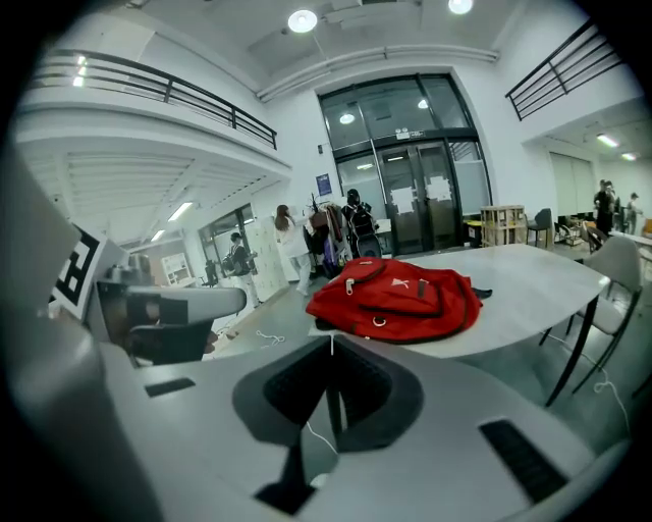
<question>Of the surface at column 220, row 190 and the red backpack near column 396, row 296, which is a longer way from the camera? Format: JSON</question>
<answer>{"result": "surface at column 220, row 190"}</answer>
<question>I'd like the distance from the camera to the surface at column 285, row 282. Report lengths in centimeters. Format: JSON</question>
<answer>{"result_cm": 362}</answer>
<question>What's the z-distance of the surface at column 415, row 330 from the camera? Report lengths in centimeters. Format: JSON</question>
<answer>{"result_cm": 30}</answer>
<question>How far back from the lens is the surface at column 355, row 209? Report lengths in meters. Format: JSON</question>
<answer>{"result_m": 2.04}</answer>
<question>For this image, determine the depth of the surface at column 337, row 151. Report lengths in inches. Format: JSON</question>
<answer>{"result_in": 122}</answer>
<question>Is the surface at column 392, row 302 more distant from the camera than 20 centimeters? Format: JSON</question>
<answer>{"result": true}</answer>
